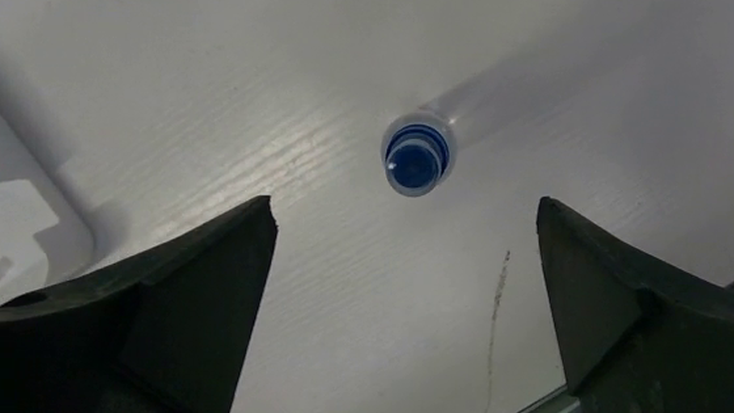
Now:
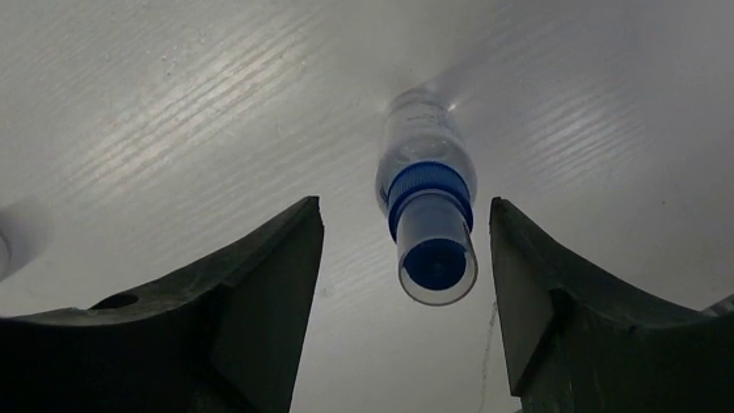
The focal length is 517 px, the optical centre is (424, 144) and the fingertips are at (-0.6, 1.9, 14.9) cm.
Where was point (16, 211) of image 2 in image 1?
[103, 212]
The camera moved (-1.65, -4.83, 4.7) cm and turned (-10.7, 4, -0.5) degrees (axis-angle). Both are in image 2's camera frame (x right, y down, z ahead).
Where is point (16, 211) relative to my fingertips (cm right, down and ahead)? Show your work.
In image 1: (103, 212)
Lens distortion: small
With the camera's turn undone = (103, 212) rotated by (10.7, -4, 0.5) degrees = (53, 113)
Parallax in y = 113 - 211 = -98 px
Pixels from centre = 113 - 144 = -31 px
Depth = (focal length * move down - pixels from centre * move ahead) / parallax = (517 * (-4.83) - (-31) * 4.7) / (-98) = (-2497.11 - (-145.7)) / (-98) = -2351.41 / (-98) = 24.0 cm
Right of the camera ~ -19.3 cm
Down from the camera ~ 3.2 cm
From the fingertips = (right, down, depth) - fingertips = (-19.3, 3.2, 24.0) - (-0.6, 1.9, 14.9) = (-18.7, 1.3, 9.1) cm
Between the fingers? no
